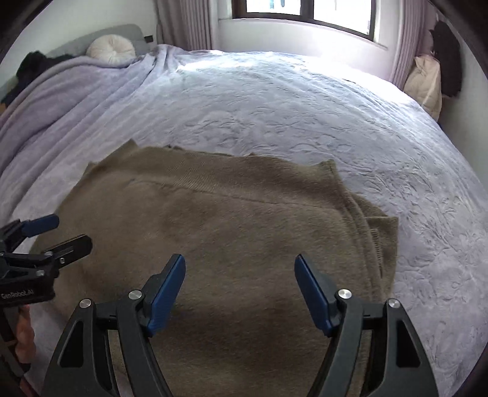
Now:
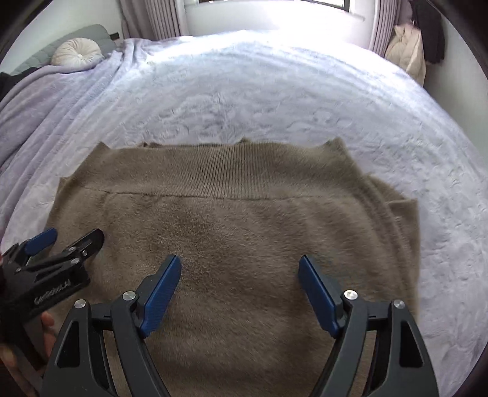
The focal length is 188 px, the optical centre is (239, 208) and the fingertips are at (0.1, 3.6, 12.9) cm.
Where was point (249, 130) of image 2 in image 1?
[258, 147]
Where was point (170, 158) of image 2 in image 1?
[188, 160]
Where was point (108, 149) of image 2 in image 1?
[136, 146]
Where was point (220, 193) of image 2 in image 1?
[226, 192]
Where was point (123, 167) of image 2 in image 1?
[148, 162]
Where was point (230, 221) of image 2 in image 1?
[229, 213]
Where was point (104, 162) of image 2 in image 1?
[131, 156]
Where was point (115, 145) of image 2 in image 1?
[142, 143]
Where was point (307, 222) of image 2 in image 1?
[289, 220]
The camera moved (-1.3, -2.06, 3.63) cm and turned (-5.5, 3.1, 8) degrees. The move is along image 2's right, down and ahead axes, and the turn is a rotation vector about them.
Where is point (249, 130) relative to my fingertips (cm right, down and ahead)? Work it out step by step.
In image 1: (258, 147)
Lens distortion: small
Without the rotation = (258, 147) rotated by (5.5, -3.1, -8) degrees = (238, 125)
Shift in x = 238 - 249 = -11 px
Pixels from centre = 238 - 239 = -1 px
Depth = (focal length × move right - pixels from centre × move ahead) / shift = (188 × (-1.3) - (-1) × 3.63) / (-11) = (-244.4 - (-3.63)) / (-11) = -240.77 / (-11) = 21.9 cm
Right of the camera ≈ 1.2 cm
Down from the camera ≈ -9.6 cm
Offset = (right, down, depth) - fingertips = (1.2, -9.6, 21.9) - (0.1, 3.6, 12.9) = (1.1, -13.2, 9.0) cm
Between the fingers? no
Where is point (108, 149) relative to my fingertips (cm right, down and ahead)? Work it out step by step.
In image 1: (136, 146)
Lens distortion: too large to triangulate
Depth by eye ≈ 21.4 cm
Right of the camera ≈ -19.0 cm
Down from the camera ≈ -8.6 cm
Offset = (right, down, depth) - fingertips = (-19.0, -8.6, 21.4) - (0.1, 3.6, 12.9) = (-19.1, -12.2, 8.5) cm
Between the fingers? no
